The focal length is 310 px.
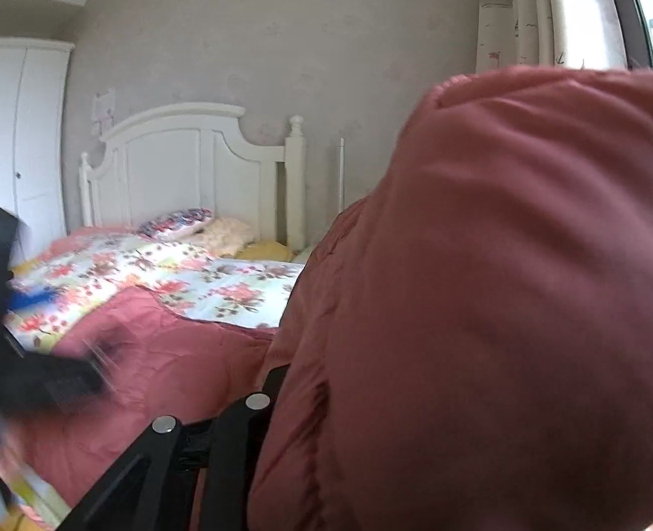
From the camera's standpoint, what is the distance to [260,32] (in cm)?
110.2

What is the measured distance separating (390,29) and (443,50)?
0.775 feet

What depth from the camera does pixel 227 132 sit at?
1245 millimetres

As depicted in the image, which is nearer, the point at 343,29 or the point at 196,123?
the point at 343,29

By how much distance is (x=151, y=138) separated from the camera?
1321 millimetres

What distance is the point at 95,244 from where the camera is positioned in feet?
2.230

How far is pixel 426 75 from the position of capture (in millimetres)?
1043

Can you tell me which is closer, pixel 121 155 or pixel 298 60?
pixel 298 60

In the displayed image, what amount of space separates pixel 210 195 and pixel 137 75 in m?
0.929

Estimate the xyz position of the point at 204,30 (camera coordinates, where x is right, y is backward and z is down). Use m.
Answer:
(-0.636, -1.135, -1.170)

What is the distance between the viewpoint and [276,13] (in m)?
1.059

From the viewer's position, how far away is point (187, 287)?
59.4 cm

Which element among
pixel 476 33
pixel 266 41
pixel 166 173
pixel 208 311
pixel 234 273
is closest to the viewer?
pixel 208 311

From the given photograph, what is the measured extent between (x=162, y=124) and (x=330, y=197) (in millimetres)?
941

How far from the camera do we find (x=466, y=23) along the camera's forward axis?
90.7 cm

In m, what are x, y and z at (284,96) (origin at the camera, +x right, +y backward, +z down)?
(-0.188, -1.186, -0.724)

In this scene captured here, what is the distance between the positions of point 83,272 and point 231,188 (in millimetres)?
883

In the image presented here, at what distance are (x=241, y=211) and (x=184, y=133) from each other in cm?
49.3

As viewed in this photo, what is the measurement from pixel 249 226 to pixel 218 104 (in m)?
0.593

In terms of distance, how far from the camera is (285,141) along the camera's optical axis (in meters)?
1.187

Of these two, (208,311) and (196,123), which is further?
(196,123)

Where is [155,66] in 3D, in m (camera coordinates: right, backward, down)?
(-0.945, -1.234, -1.070)

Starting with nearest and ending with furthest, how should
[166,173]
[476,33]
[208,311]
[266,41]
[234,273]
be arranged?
1. [208,311]
2. [234,273]
3. [476,33]
4. [266,41]
5. [166,173]
